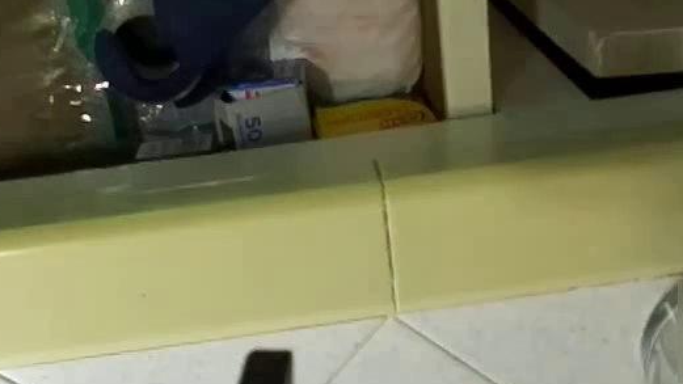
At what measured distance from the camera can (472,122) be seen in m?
0.422

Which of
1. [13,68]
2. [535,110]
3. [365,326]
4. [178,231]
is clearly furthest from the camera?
[13,68]

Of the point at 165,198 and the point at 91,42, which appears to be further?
the point at 91,42

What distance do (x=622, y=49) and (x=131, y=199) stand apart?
23.3 centimetres

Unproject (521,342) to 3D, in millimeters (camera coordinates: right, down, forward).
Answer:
(72, 60, 379)

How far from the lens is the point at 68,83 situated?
50.9 centimetres

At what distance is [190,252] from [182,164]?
0.080 meters

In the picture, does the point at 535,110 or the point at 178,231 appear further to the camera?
the point at 535,110

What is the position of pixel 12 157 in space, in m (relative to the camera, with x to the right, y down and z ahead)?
(-0.174, -0.017, 0.519)

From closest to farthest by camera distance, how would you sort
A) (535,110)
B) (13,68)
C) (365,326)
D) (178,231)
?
(178,231) < (365,326) < (535,110) < (13,68)

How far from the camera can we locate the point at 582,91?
0.465 metres

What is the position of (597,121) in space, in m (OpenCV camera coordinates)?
(0.106, -0.029, 0.401)

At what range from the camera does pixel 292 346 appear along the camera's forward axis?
14.55 inches

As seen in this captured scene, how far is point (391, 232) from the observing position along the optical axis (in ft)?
1.135

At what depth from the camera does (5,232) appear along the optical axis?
0.343 meters

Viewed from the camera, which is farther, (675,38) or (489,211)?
(675,38)

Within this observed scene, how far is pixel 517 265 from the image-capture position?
1.167 feet

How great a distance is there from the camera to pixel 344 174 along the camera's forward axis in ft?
1.171

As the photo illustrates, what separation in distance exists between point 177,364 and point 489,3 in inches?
14.20

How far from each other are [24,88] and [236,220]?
21.8cm

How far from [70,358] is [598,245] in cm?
20.2

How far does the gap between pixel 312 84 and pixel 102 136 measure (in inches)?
4.56

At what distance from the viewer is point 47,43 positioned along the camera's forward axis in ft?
1.643
